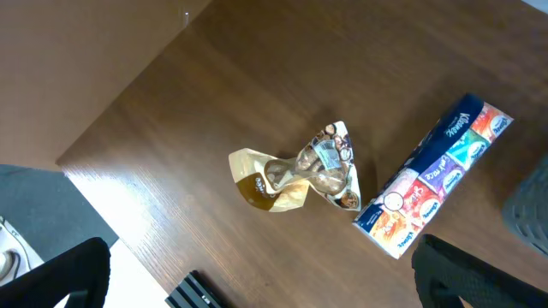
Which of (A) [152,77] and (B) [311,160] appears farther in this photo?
(A) [152,77]

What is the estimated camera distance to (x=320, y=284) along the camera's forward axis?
442 mm

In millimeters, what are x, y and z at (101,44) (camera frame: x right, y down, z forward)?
(-290, -184, 461)

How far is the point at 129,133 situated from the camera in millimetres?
542

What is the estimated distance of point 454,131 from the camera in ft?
1.327

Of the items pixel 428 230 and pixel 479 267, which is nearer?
pixel 479 267

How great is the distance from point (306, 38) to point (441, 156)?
0.320 metres

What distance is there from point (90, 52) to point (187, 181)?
26.8cm

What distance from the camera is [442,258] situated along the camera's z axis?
0.073 m

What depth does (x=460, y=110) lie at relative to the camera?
41.4cm

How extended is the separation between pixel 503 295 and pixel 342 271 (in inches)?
16.38

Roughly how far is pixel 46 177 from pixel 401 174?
1870mm

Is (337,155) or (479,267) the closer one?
(479,267)

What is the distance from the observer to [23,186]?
1561 mm

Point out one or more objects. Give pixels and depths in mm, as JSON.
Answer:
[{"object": "crumpled gold snack bag", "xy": [300, 172], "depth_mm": 441}, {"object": "colourful tissue pack", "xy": [432, 183], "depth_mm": 395}]

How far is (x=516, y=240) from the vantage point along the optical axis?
419mm

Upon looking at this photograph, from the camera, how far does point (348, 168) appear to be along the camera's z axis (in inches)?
17.13

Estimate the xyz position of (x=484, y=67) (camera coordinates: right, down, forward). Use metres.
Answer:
(0.366, -0.153, 0.481)
